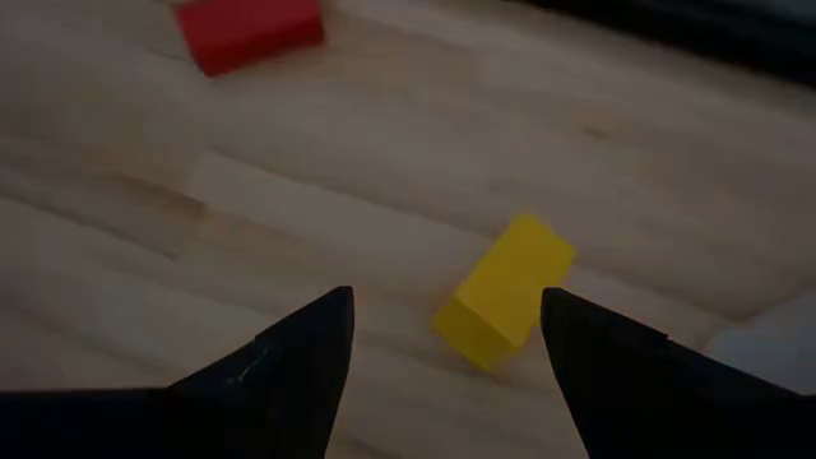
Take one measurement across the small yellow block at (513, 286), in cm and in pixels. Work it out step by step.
Real size ≈ 6.4 cm
Edges: (461, 353), (555, 234)
Size in the image = √((555 - 461)² + (353 - 234)²) = 152 px
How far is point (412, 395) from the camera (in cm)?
15.9
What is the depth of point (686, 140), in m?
0.199
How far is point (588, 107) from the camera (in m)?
0.201
